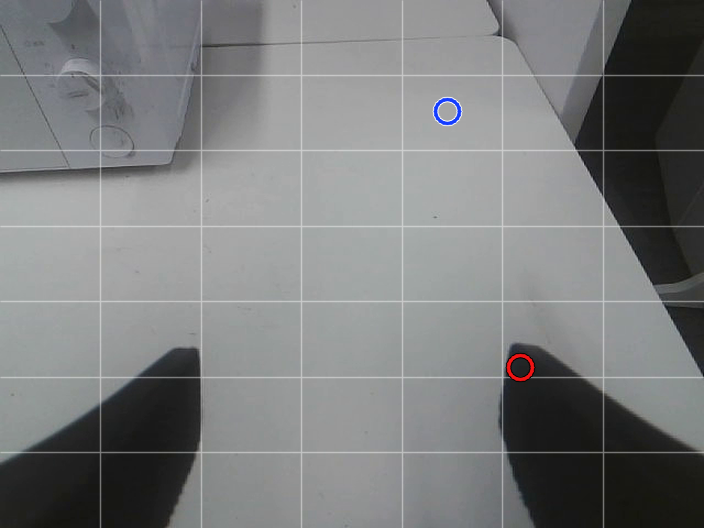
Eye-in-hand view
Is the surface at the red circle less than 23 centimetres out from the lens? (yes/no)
Yes
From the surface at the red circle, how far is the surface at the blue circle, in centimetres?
Roughly 52.6 centimetres
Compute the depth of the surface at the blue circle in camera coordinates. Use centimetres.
Roughly 60.2 centimetres
